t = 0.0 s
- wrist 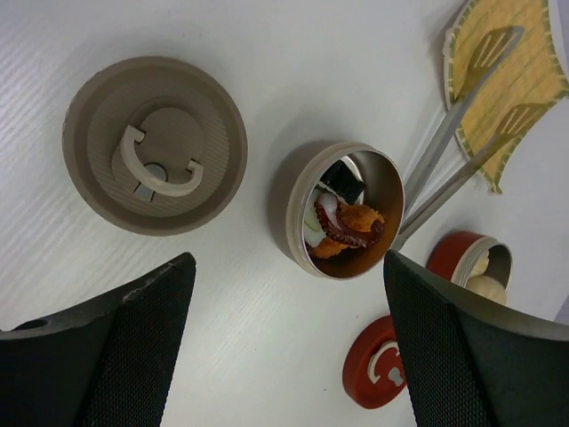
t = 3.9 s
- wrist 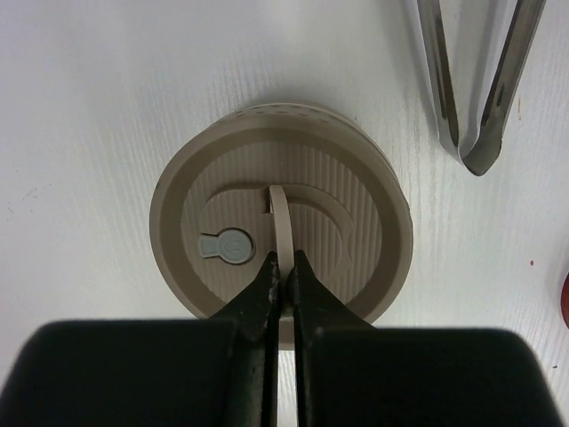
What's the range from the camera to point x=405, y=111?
About 0.185m
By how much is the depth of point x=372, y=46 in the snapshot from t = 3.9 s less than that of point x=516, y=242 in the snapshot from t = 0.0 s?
0.389m
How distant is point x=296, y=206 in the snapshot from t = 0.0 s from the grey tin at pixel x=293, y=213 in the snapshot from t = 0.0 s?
About 0.006m
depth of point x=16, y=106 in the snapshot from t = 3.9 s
About 0.200m
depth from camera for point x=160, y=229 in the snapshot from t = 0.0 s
About 0.237m
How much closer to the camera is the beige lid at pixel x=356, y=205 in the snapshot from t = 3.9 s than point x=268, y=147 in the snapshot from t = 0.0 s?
0.135m
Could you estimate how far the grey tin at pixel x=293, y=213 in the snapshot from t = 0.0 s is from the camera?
About 0.251m
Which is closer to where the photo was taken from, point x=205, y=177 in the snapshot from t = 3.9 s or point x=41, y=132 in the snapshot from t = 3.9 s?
Point x=205, y=177 in the snapshot from t = 3.9 s
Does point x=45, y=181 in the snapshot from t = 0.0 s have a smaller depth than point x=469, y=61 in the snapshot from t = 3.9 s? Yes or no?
No
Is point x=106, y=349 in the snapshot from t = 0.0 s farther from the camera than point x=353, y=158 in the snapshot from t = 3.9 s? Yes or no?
No
